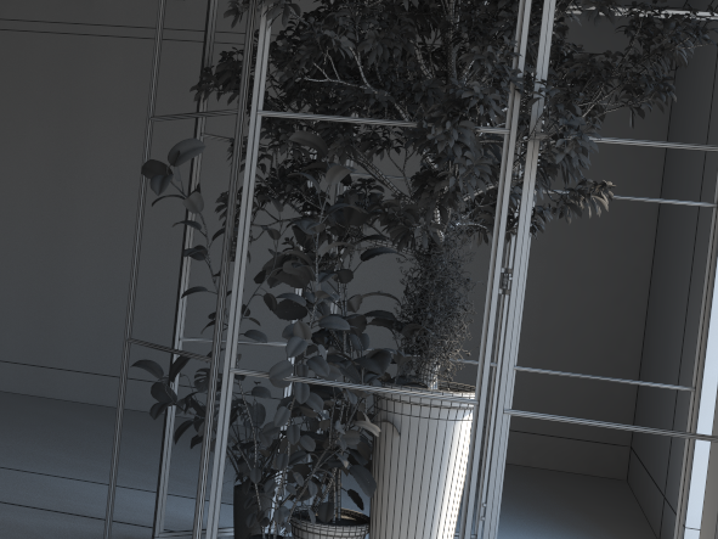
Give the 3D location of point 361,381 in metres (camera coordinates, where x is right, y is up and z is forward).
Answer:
(0.01, -0.53, 5.06)

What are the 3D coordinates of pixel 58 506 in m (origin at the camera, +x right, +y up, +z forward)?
(-1.84, -1.45, 6.45)

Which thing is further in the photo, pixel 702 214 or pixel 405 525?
pixel 702 214

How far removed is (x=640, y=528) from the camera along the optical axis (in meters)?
7.94

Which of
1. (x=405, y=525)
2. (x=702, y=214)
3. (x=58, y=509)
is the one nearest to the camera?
(x=405, y=525)

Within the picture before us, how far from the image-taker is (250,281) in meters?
10.6

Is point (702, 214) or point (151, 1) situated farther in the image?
point (151, 1)

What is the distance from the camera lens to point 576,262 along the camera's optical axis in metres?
10.2

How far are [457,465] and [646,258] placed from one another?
17.5 feet

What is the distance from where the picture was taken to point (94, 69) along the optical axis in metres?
11.0

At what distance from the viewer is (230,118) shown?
10.7 meters

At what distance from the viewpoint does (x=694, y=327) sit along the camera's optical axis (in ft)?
23.5

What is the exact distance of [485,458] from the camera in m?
6.87

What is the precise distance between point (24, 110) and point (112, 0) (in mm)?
1452

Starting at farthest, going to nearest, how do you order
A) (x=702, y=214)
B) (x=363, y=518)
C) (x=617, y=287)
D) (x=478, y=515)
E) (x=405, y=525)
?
(x=617, y=287), (x=702, y=214), (x=478, y=515), (x=363, y=518), (x=405, y=525)

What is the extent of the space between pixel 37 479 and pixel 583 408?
522cm

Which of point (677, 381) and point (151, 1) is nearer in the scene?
point (677, 381)

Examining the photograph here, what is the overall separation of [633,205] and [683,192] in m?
1.60

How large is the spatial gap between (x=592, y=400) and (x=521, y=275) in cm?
597

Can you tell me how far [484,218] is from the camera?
5839 mm

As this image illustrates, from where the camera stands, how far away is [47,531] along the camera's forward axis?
19.3 ft

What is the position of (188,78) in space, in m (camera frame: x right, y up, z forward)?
(-1.71, 1.92, 10.80)

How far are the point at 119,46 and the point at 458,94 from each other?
7307 millimetres
